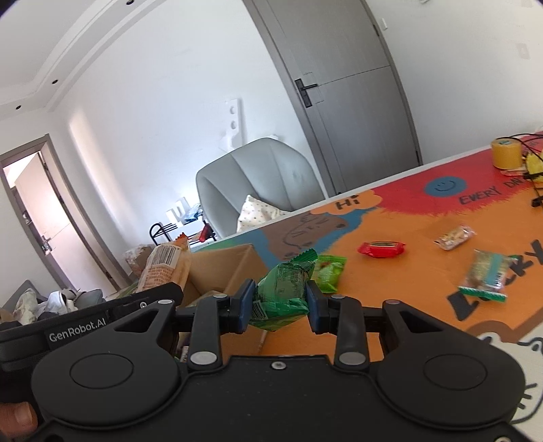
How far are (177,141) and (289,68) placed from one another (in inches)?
43.08

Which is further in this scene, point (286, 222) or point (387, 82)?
point (387, 82)

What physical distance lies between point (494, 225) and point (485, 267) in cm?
12.0

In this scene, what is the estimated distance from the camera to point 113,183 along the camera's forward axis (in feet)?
7.22

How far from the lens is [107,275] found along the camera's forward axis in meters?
2.46

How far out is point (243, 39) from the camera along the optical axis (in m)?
1.55

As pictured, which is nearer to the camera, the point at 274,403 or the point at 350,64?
the point at 274,403

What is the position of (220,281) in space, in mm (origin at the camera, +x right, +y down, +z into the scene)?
(-92, 89, 382)

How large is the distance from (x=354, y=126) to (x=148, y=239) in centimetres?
228.9

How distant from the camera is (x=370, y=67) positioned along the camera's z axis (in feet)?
5.17

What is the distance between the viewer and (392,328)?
73 mm

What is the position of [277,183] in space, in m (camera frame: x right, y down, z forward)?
(-0.006, -0.166, 1.037)

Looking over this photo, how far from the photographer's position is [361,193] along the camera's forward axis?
0.56m

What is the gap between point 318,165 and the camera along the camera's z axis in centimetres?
197.8

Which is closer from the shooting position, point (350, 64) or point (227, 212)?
point (227, 212)

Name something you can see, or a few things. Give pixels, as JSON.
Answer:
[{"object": "open doorway", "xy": [31, 211]}]

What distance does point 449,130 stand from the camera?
1.18 metres

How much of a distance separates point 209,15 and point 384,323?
7.370ft
